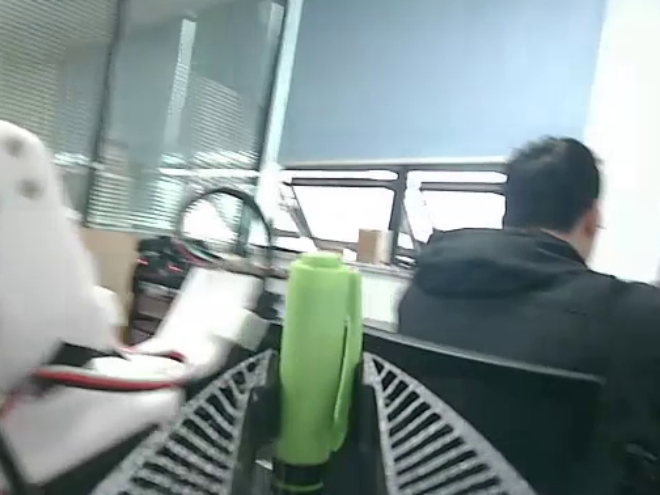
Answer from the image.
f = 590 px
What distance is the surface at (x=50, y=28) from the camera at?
Approx. 2.93 m.

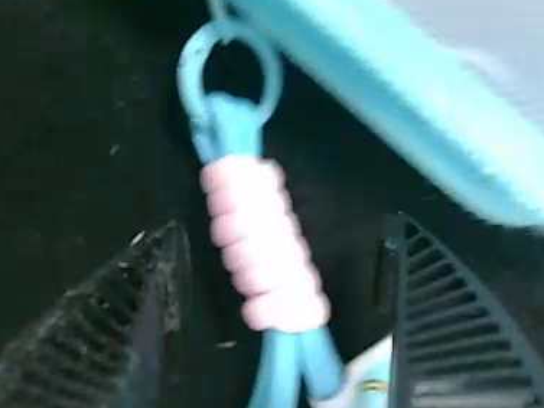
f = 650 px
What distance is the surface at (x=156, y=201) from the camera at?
Approx. 0.14 m.

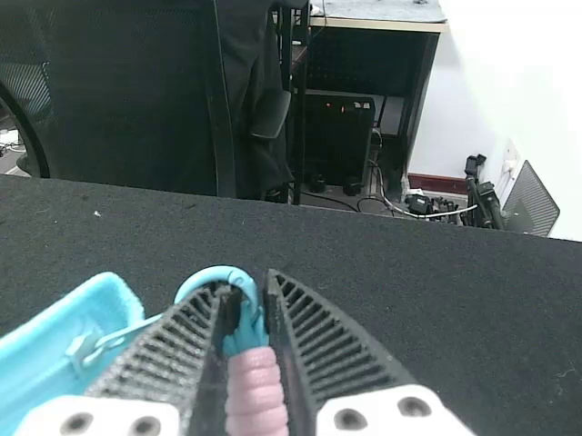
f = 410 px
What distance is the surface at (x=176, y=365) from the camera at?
Approx. 0.09 m.

